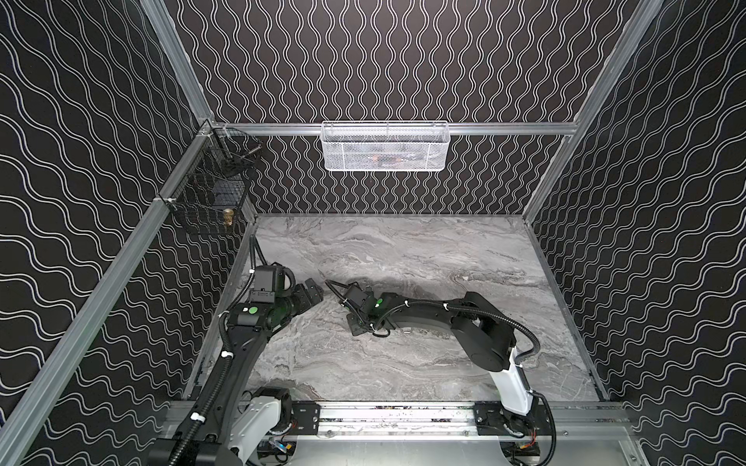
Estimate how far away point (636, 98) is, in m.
0.75
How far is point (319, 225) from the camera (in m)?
1.19
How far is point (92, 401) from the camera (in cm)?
54.5
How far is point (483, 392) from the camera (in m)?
0.81
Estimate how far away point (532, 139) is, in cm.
99.5
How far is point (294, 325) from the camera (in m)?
0.93
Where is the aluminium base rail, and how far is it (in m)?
(599, 423), 0.769 m
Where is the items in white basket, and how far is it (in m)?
(373, 157), 0.975 m
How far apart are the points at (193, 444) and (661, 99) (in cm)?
111.9
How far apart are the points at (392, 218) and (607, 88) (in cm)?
78.3
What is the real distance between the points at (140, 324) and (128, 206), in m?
0.27
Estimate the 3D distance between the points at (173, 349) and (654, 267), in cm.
123.8
